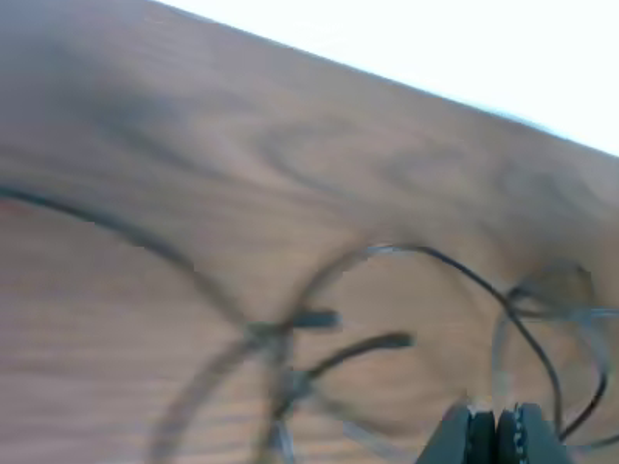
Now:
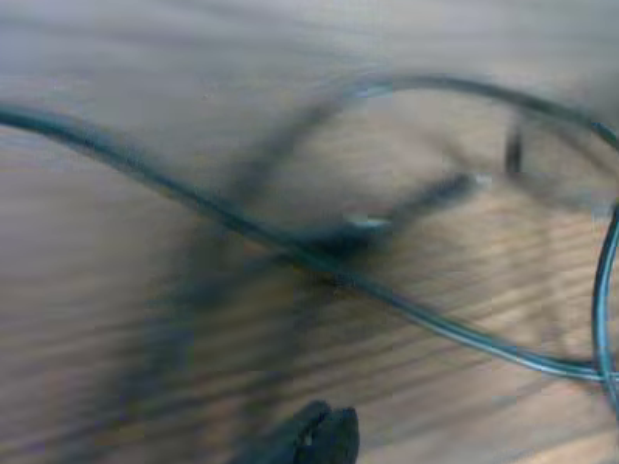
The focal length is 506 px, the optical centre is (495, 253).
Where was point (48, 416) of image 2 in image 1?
[224, 368]
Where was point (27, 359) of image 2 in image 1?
[219, 342]
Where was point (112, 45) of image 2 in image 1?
[264, 202]
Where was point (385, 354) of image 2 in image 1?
[356, 373]
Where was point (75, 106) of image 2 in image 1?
[247, 229]
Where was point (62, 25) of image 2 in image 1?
[246, 189]
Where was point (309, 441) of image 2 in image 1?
on the gripper
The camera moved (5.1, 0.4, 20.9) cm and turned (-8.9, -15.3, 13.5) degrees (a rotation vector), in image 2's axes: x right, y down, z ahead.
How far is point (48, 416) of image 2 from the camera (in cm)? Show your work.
In image 1: (224, 368)
Lens distortion: too large to triangulate
Depth by eye ≈ 12.6 cm
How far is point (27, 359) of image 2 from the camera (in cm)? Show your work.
In image 1: (219, 342)
Lens distortion: too large to triangulate
Depth by eye ≈ 12.8 cm
